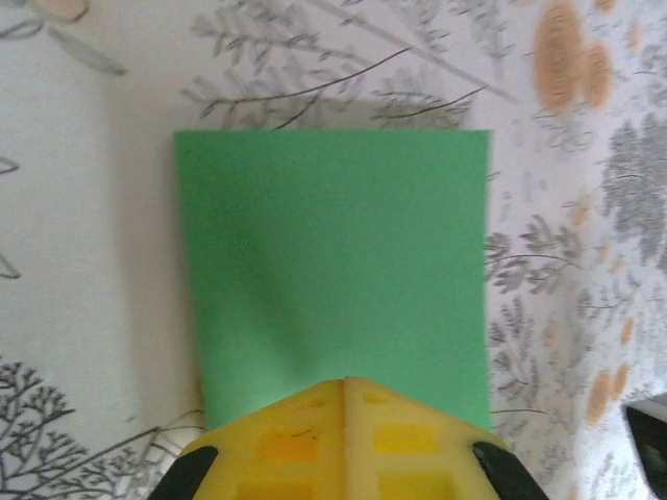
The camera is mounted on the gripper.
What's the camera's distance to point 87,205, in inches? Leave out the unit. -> 2.9
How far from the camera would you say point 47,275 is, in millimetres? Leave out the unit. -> 71
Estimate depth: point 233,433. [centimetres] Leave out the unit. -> 6.8
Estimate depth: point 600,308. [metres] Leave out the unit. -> 0.249
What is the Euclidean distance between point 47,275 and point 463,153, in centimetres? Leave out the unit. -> 11.2
